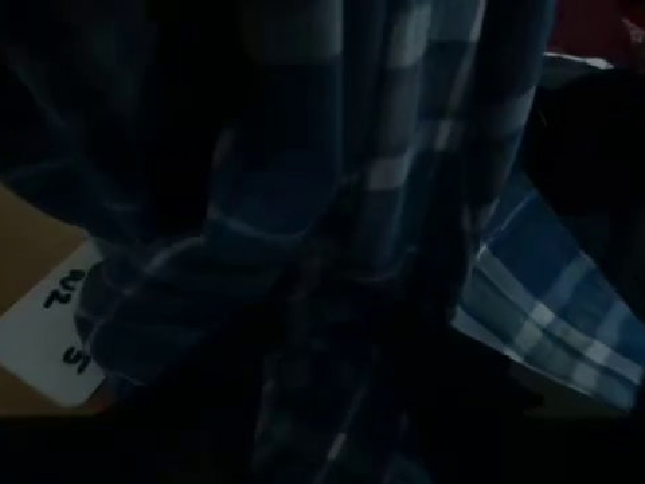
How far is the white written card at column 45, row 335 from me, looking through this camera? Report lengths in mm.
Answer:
119 mm
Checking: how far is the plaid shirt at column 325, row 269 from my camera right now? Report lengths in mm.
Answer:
104 mm
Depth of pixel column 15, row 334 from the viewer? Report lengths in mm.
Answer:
116 mm
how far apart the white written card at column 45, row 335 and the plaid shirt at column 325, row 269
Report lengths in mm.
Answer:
85 mm
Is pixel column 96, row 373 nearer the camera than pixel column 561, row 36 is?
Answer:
yes
